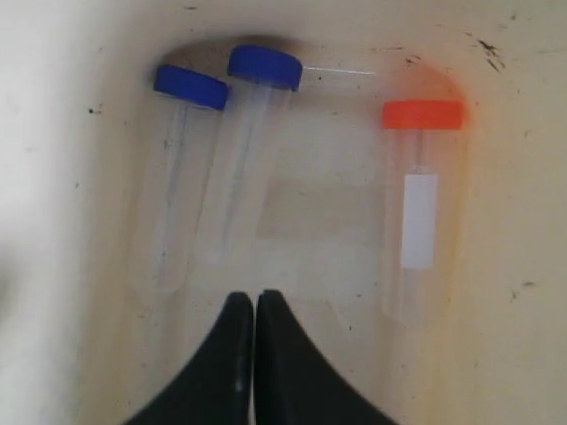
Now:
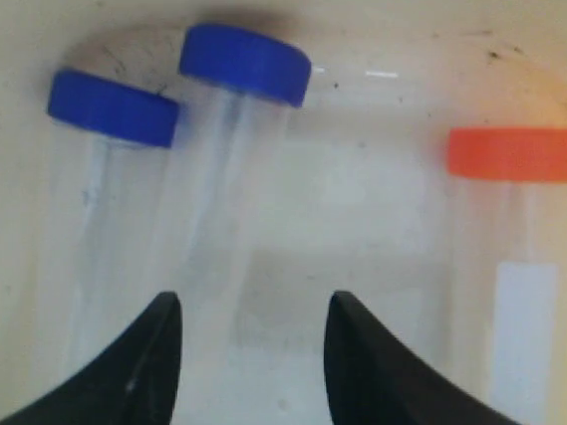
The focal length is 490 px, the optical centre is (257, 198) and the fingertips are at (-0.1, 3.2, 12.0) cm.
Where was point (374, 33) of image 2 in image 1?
[340, 47]
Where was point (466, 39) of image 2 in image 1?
[391, 51]
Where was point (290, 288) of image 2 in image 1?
[290, 200]
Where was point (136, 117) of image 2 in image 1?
[206, 91]
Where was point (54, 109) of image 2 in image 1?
[157, 87]
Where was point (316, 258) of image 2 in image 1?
[306, 182]
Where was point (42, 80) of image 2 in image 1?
[151, 70]
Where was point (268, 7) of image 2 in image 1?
[279, 33]
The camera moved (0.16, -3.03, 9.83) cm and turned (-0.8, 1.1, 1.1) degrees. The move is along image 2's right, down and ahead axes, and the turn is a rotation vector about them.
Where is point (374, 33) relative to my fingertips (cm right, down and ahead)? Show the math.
In image 1: (340, 47)
Lens distortion: small
With the camera's turn undone = (340, 47) rotated by (0.8, -1.1, -1.1) degrees = (328, 38)
Shift in x = 328 − 374 = -46 px
Pixels from centre = 328 − 257 = 71 px
Depth = (focal length × move right − pixels from centre × move ahead) / shift = (490 × 0.16 − 71 × 9.83) / (-46) = (78.4 − 697.93) / (-46) = -619.53 / (-46) = 13.5 cm
Right of the camera = (x − centre x) × depth / focal length = (374 − 257) × 13.5 / 490 = 3.2 cm
Down from the camera = (y − centre y) × depth / focal length = (33 − 198) × 13.5 / 490 = -4.5 cm
From the fingertips = (right, down, depth) − fingertips = (3.2, -4.5, 13.5) − (-0.1, 3.2, 12.0) = (3.3, -7.7, 1.5) cm
Between the fingers? no
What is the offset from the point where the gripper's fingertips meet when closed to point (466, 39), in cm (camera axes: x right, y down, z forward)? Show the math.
In image 1: (391, 51)
Lens distortion: small
With the camera's turn undone = (391, 51) rotated by (0.8, -1.1, -1.1) degrees = (379, 42)
Shift in x = 379 − 466 = -87 px
Pixels from centre = 379 − 257 = 122 px
Depth = (focal length × move right − pixels from centre × move ahead) / shift = (490 × 0.16 − 122 × 9.83) / (-87) = (78.4 − 1199.26) / (-87) = -1120.86 / (-87) = 12.9 cm
Right of the camera = (x − centre x) × depth / focal length = (466 − 257) × 12.9 / 490 = 5.5 cm
Down from the camera = (y − centre y) × depth / focal length = (39 − 198) × 12.9 / 490 = -4.2 cm
From the fingertips = (right, down, depth) − fingertips = (5.5, -4.2, 12.9) − (-0.1, 3.2, 12.0) = (5.6, -7.4, 0.9) cm
Between the fingers? no
